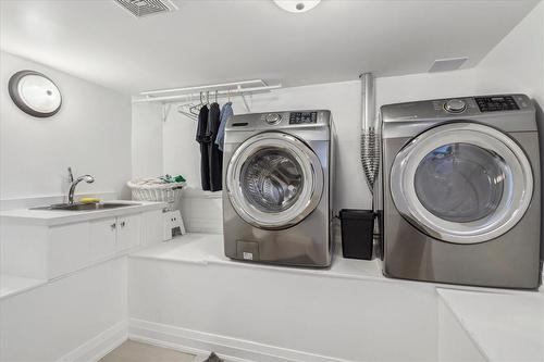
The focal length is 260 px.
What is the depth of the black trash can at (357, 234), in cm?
187.8
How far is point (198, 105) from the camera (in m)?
2.798
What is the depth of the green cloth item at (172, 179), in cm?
277.8
